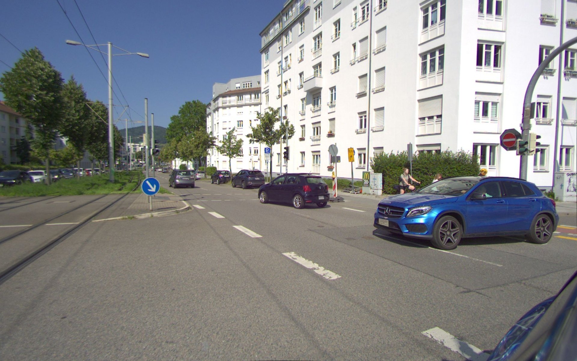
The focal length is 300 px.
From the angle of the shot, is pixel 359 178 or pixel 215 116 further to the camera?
pixel 215 116

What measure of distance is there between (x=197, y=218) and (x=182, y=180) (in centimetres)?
1715

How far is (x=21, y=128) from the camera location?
76953 millimetres

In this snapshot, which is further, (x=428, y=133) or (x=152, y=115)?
(x=428, y=133)

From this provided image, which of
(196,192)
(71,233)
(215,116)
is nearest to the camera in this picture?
(71,233)

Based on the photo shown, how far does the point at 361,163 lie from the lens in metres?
26.1

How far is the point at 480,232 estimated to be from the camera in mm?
6322

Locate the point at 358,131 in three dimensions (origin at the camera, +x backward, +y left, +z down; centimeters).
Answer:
(-2450, -607, -358)

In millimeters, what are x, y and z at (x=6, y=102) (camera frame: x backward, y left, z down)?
(-20379, 19021, -4917)

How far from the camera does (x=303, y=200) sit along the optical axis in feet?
41.0

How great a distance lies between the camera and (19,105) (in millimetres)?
20782

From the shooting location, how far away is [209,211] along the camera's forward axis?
435 inches

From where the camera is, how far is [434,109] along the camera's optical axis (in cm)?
1833

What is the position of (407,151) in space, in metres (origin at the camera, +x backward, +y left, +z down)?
(-18.74, -7.72, -1.54)

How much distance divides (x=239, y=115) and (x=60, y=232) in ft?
193

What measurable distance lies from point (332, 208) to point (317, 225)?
15.4ft

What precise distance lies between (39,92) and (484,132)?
2884 centimetres

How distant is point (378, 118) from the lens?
22.5 meters

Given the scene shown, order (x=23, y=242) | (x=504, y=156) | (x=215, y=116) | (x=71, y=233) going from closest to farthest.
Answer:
(x=23, y=242) < (x=71, y=233) < (x=504, y=156) < (x=215, y=116)

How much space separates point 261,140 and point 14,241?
18.8 metres

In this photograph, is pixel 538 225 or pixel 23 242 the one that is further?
pixel 538 225

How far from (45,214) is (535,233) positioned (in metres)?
13.5

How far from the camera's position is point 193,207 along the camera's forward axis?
12.2m
